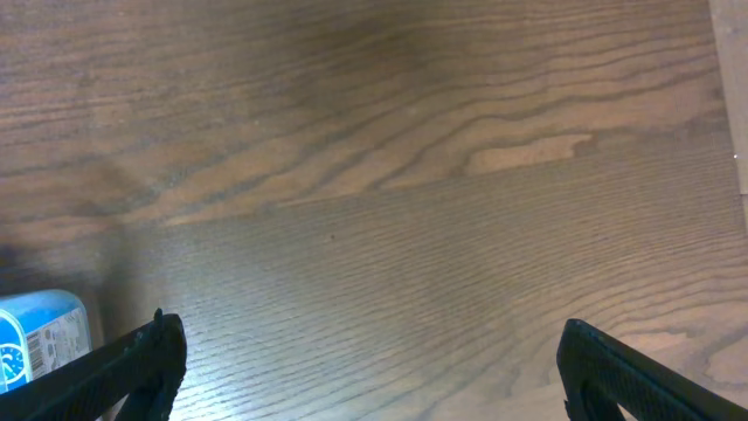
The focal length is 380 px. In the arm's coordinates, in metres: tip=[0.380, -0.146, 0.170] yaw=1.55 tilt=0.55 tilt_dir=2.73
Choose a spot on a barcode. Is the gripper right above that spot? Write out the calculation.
Barcode: at (32, 339)
Where the gripper would land: (314, 277)
Error right in the image ~ -0.148 m
Error up in the image ~ -0.025 m
Image right, in the arm's axes = (cos(yaw), sin(yaw)) = (cos(1.55), sin(1.55)) = (0.021, 1.000)
Image up, in the arm's axes = (-sin(yaw), cos(yaw)) = (-1.000, 0.021)
Move = error right * image right + error up * image up = -0.148 * (0.021, 1.000) + (-0.025) * (-1.000, 0.021) = (0.022, -0.149) m
New position = tip + move = (0.380, -0.146) + (0.022, -0.149) = (0.402, -0.295) m
Length of the move = sqrt(0.022**2 + (-0.149)**2) = 0.151 m
Lined up (within 0.02 m)? 0.151 >= 0.02, so no
